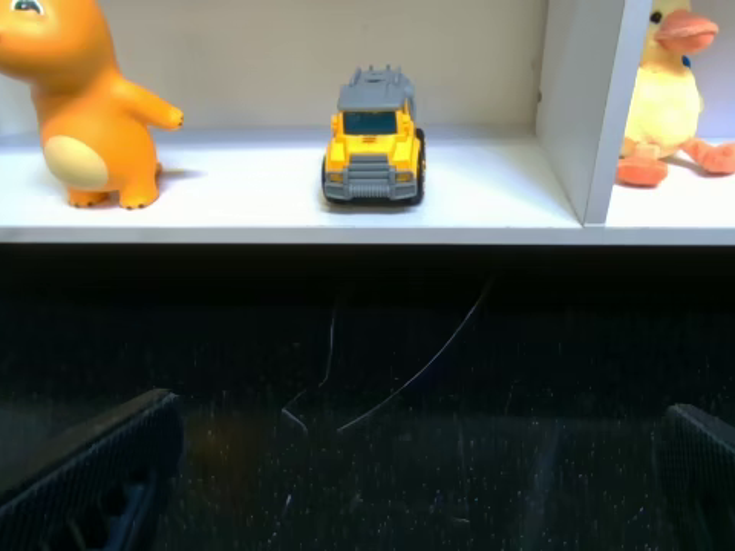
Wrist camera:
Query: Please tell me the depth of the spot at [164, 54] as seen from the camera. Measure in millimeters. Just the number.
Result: 443
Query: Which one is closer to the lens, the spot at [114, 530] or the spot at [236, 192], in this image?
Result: spot at [114, 530]
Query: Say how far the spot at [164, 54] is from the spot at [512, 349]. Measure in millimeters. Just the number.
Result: 385
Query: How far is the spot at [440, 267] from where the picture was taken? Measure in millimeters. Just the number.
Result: 430
